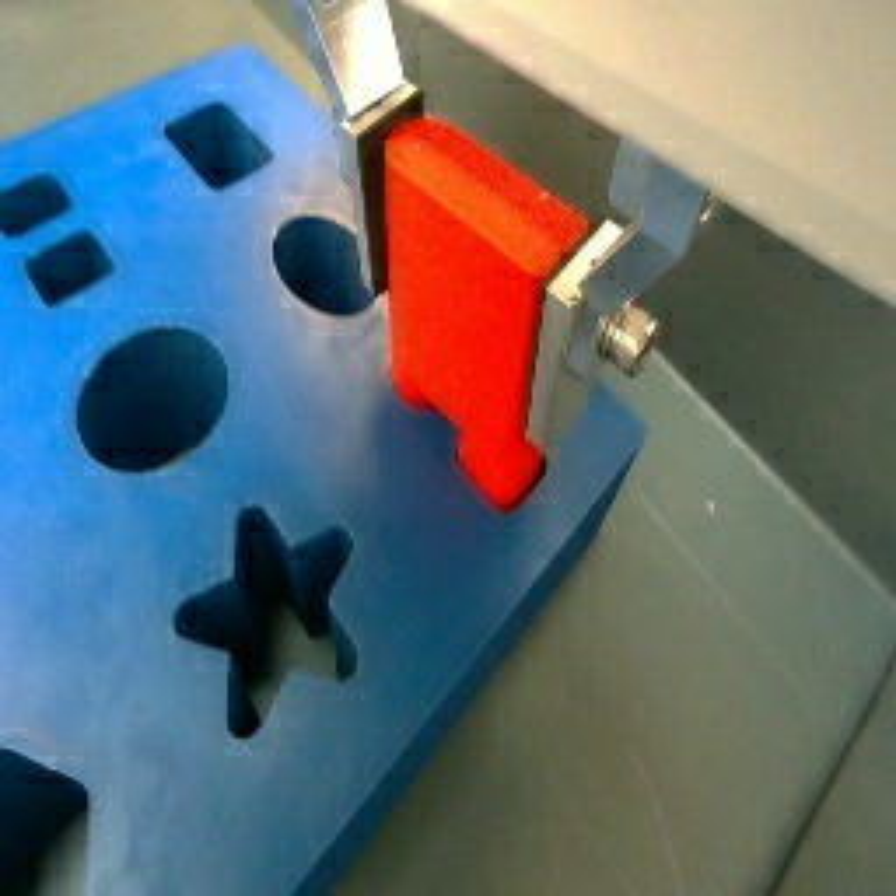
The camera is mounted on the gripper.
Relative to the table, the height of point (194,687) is 0.048 m.
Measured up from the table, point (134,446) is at 0.018 m.
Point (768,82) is 0.151 m above the table.
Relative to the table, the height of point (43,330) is 0.048 m.
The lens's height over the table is 0.180 m.
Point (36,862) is 0.000 m above the table.
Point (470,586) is 0.048 m above the table.
